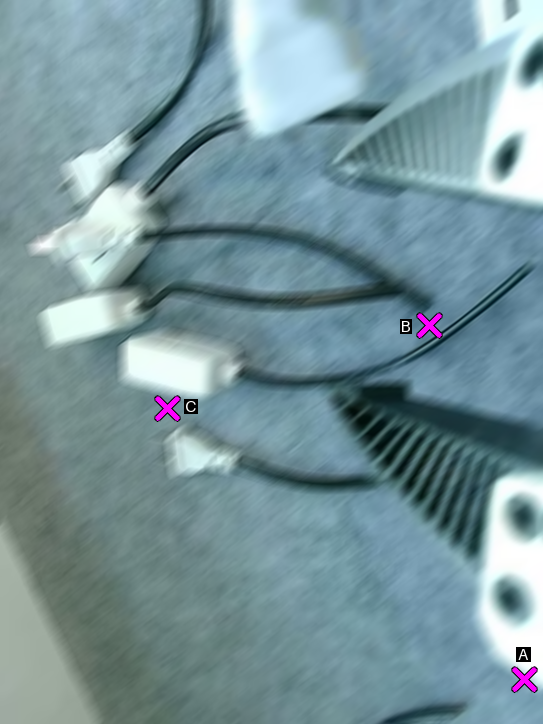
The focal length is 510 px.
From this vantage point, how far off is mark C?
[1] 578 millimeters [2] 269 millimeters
2
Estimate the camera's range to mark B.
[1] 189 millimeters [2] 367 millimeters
1
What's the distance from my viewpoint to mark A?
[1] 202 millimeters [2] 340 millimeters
1
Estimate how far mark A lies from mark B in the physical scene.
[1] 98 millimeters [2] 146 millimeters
2
